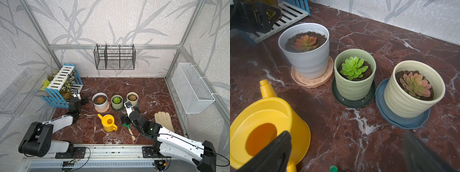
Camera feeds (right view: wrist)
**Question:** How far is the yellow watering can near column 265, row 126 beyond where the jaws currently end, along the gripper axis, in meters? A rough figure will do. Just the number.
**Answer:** 0.06

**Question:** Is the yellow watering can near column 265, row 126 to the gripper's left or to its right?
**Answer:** left

